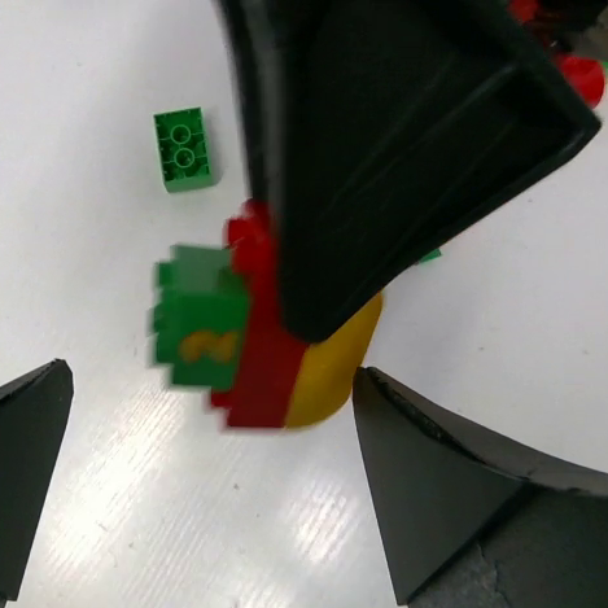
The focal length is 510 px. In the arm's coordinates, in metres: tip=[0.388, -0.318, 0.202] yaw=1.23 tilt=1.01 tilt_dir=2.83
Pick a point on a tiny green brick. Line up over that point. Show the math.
Tiny green brick: at (182, 132)
Where the gripper would land: (210, 374)
Gap right in the image ≈ -0.038 m
Gap up in the image ≈ 0.160 m
Image right, in the arm's axes = (cos(yaw), sin(yaw)) = (cos(1.23), sin(1.23)) = (0.334, 0.942)
Image up, in the arm's axes = (-sin(yaw), cos(yaw)) = (-0.942, 0.334)
Move = gap right * image right + gap up * image up = -0.038 * (0.334, 0.942) + 0.160 * (-0.942, 0.334) = (-0.163, 0.018) m
New position = tip + move = (0.388, -0.318) + (-0.163, 0.018) = (0.225, -0.300) m
Length of the move = sqrt((-0.163)^2 + 0.018^2) = 0.164 m
Lined up already (within 0.02 m)? 0.164 >= 0.02, so no
